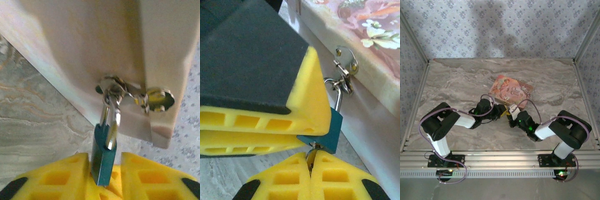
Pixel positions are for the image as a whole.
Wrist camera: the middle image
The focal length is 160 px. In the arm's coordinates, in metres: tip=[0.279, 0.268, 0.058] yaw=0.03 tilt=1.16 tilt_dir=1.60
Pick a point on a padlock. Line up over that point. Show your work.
Padlock: pixel (331, 128)
Going straight down, the gripper lands at: (310, 161)
Offset right in the picture ~ 0.011 m
Offset up in the picture ~ 0.012 m
Picture right, in the arm's axes = (cos(yaw), sin(yaw)) = (cos(0.03), sin(0.03)) = (1.000, 0.030)
Picture up, in the arm's axes = (-sin(yaw), cos(yaw)) = (-0.030, 1.000)
Move = offset right * picture right + offset up * picture up = 0.011 * (1.000, 0.030) + 0.012 * (-0.030, 1.000) = (0.011, 0.012) m
Target = tip + move = (0.279, 0.268) + (0.011, 0.012) = (0.290, 0.280) m
Length of the move = sqrt(0.011**2 + 0.012**2) = 0.016 m
Lined up already (within 0.02 m)? 0.016 < 0.02, so yes
